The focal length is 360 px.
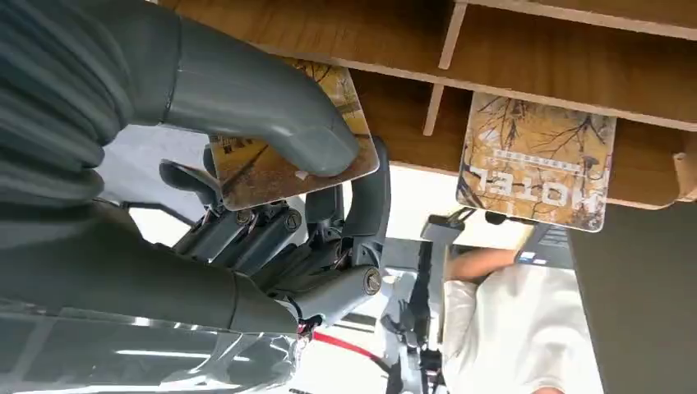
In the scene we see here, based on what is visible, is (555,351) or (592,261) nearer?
(592,261)

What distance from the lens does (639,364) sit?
225mm

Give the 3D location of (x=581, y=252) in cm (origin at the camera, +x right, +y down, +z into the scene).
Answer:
(19.7, 4.4, 29.9)

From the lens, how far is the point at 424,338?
1.928 m

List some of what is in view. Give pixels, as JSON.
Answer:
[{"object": "card", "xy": [277, 159]}]

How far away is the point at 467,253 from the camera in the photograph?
908 mm

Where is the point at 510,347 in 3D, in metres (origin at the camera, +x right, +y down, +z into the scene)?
(0.358, 0.327, 0.781)

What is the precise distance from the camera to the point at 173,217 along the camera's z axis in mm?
3444

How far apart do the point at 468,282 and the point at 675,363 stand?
680mm

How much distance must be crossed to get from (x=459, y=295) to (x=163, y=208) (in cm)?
324.4

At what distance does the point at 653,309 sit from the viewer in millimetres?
253

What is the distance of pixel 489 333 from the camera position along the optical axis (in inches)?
31.70

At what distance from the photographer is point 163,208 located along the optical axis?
3.386 meters

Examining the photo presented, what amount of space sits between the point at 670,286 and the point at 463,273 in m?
0.653

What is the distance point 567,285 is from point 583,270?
620 millimetres

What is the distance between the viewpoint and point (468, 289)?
2.873 feet

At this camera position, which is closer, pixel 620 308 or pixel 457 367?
pixel 620 308
